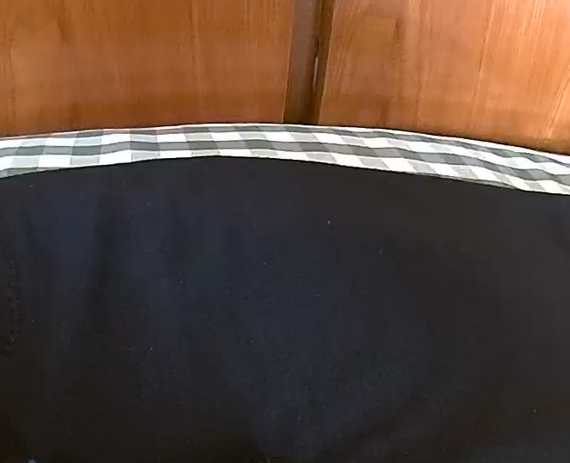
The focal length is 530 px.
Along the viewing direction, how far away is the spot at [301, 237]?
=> ~18.3 centimeters.
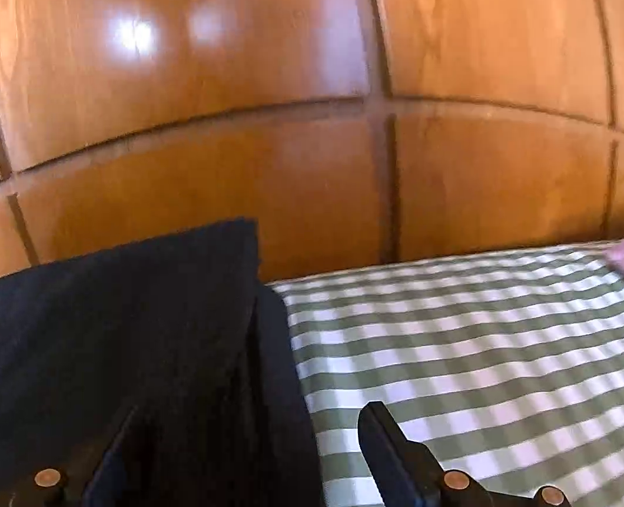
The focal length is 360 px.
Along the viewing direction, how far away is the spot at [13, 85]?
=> ~23.7 centimeters.
